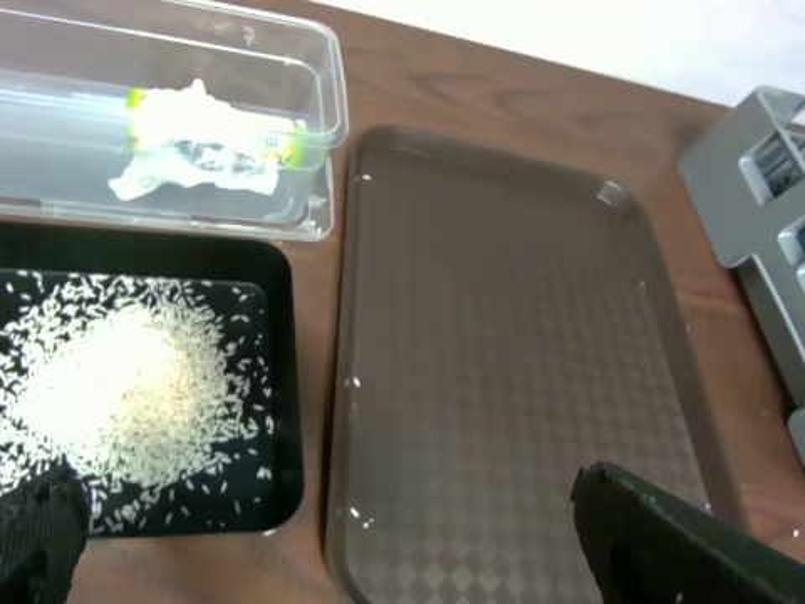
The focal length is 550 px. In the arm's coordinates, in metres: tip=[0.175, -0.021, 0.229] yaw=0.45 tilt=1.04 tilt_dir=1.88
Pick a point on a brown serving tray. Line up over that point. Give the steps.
Brown serving tray: at (517, 374)
Spot straight below the gripper: (213, 597)
Error right in the picture ≈ 0.207 m
Error up in the picture ≈ 0.154 m
Picture right, in the arm's axes = (cos(yaw), sin(yaw)) = (cos(0.45), sin(0.45)) = (0.900, 0.435)
Picture up, in the arm's axes = (-sin(yaw), cos(yaw)) = (-0.435, 0.900)
Move = error right × picture right + error up × picture up = 0.207 × (0.900, 0.435) + 0.154 × (-0.435, 0.900) = (0.119, 0.229) m
Target = tip + move = (0.175, -0.021) + (0.119, 0.229) = (0.294, 0.208) m
Length of the move = √(0.119² + 0.229²) = 0.258 m
Lined up before the move (within 0.02 m)? 0.258 ≥ 0.02, so no
